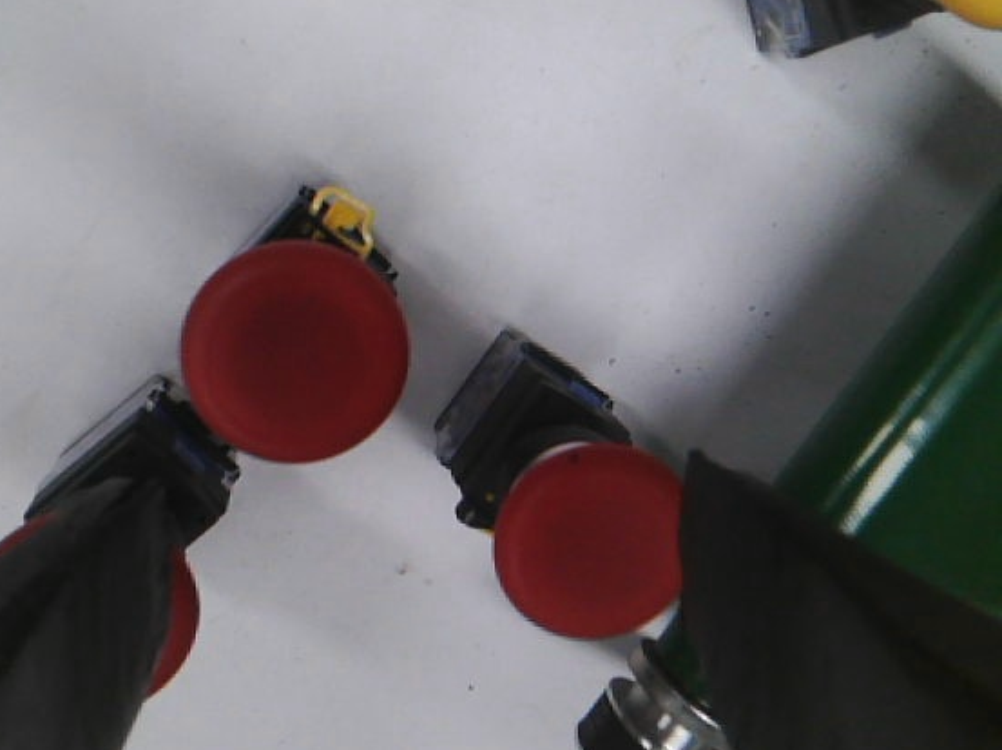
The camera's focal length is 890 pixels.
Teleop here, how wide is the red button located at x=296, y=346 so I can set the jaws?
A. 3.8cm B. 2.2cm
A. 3.8cm
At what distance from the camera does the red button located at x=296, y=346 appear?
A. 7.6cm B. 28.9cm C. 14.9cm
C. 14.9cm
